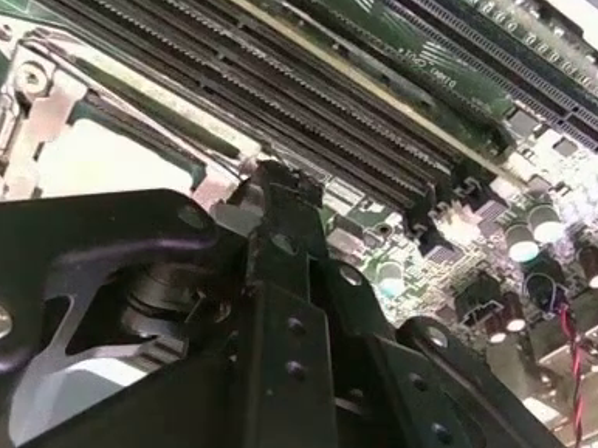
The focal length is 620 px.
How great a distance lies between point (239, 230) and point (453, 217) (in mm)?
73

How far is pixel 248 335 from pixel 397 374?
23 mm

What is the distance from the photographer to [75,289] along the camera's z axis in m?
0.088

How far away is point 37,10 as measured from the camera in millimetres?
157

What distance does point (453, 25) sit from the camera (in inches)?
5.66

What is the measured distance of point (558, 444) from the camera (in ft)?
0.337

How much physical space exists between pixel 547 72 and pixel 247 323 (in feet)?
0.348

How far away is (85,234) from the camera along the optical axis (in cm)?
8.9

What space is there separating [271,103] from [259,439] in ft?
0.389

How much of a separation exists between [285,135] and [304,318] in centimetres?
9.0

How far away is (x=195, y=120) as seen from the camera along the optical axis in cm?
17.3

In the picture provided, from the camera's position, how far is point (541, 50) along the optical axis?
15.7 cm

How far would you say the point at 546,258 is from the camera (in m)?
0.200

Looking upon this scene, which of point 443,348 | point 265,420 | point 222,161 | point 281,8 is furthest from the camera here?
point 222,161

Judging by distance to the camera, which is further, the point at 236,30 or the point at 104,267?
the point at 236,30

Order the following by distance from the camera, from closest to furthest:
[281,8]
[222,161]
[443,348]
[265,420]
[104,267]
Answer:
[265,420]
[104,267]
[443,348]
[281,8]
[222,161]

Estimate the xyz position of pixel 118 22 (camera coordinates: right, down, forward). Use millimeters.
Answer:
(-47, -52, 156)

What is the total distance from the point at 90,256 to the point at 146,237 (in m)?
0.012

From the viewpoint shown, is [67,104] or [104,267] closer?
[104,267]

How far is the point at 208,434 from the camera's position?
0.239 feet

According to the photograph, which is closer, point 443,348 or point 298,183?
point 443,348

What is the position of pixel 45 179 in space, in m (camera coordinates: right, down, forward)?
(-0.079, -0.014, 0.184)

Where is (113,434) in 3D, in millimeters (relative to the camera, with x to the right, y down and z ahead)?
(-20, 23, 66)
